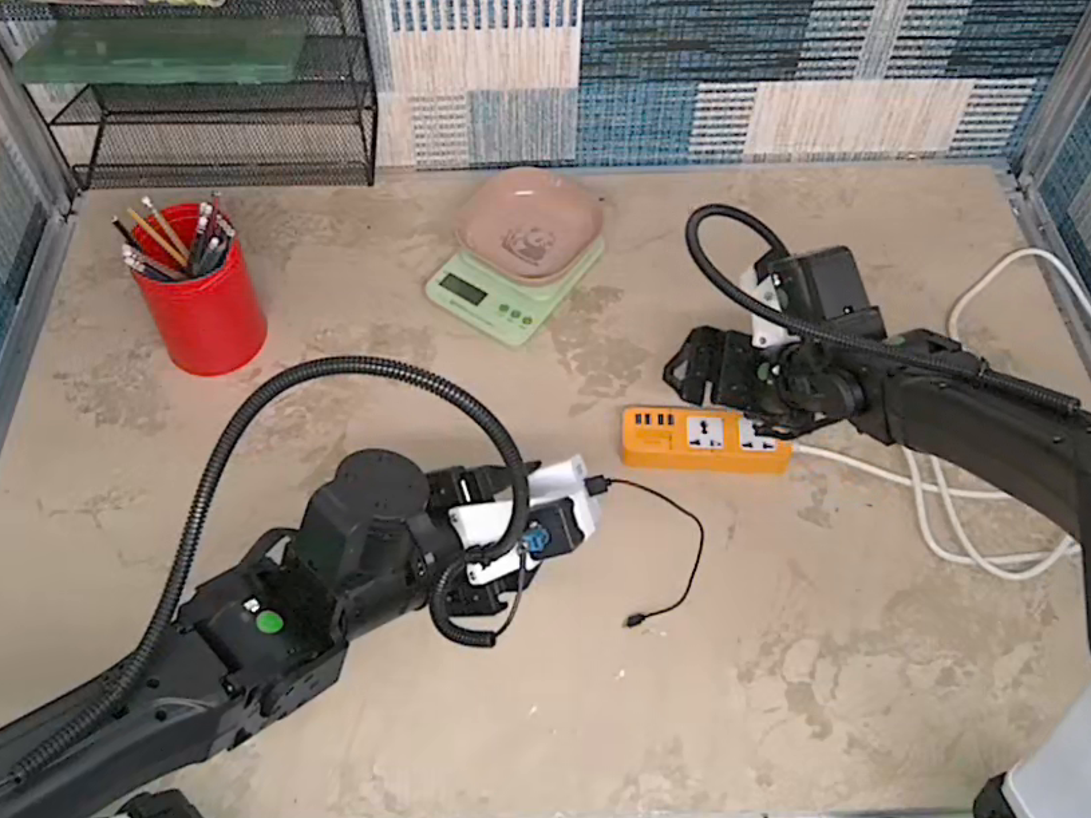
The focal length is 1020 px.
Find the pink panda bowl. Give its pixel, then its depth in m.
(529, 224), 1.124 m
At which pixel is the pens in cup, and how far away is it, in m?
(169, 240), 0.997 m
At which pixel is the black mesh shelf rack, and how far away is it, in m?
(222, 32), 1.073 m
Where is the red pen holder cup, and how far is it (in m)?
(189, 267), 1.002 m
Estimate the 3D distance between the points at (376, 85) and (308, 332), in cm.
29.4
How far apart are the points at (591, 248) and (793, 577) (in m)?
0.393
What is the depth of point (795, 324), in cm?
77.9
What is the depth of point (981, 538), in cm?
92.9
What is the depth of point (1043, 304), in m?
1.119
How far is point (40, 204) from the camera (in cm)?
124.0
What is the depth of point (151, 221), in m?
0.984
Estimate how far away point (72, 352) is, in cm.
108.9
